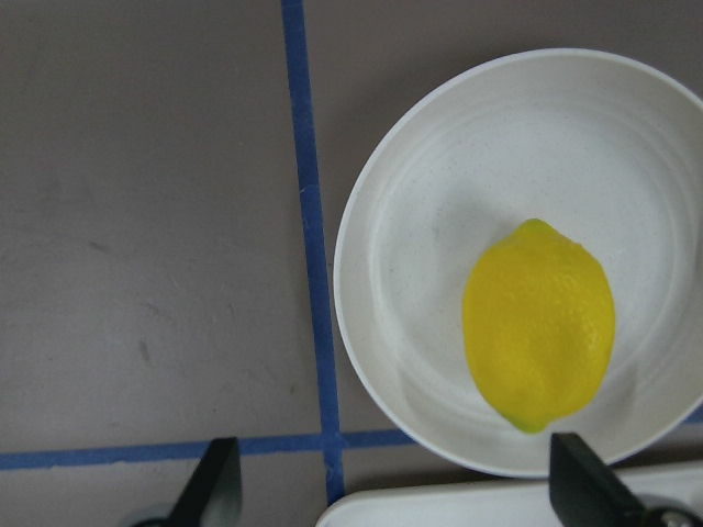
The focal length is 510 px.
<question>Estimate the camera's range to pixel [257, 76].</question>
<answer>In camera coordinates, pixel [257, 76] has a depth of 241 millimeters.</answer>
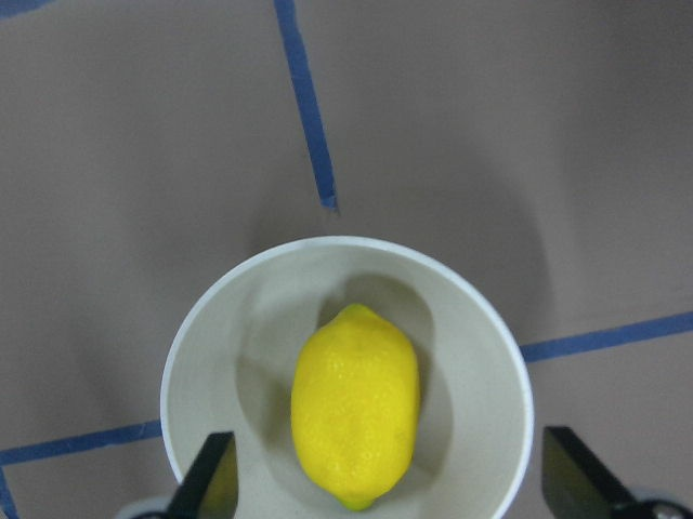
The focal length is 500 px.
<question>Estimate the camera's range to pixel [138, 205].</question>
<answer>In camera coordinates, pixel [138, 205] has a depth of 269 millimeters.</answer>
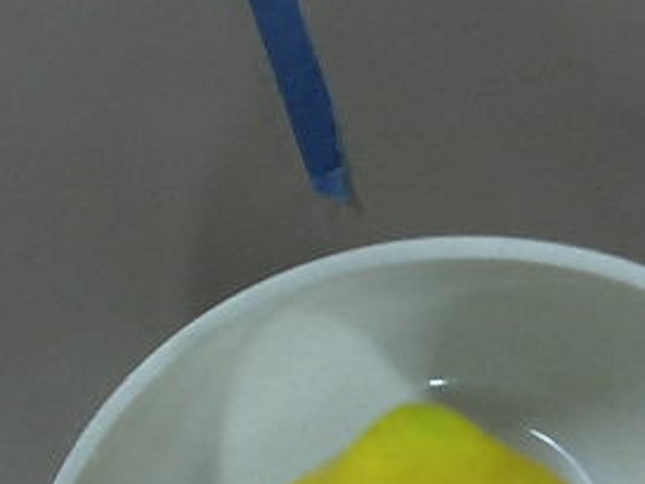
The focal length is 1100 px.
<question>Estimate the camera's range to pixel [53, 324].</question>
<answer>In camera coordinates, pixel [53, 324] has a depth of 250 millimeters.</answer>
